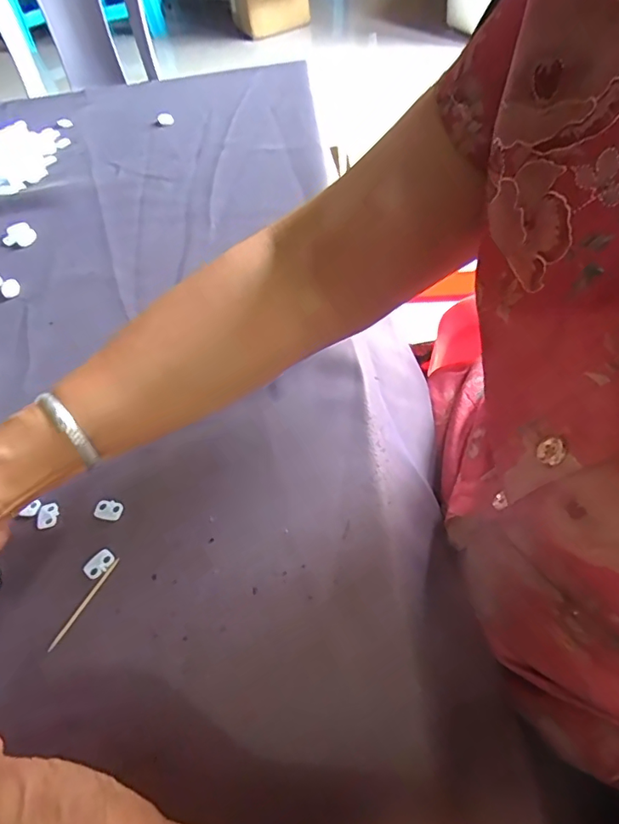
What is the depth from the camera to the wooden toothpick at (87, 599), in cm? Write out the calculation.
Edge pixels: (118, 558), (48, 652)
Real span across the view: about 7.2 cm
Span in pixels = sqrt((118 - 48)^2 + (652 - 558)^2) = 117 px
Focal length: about 510 px
Depth = focal length * real span / span in pixels = 510 * 7.2 / 117 = 31.4 cm
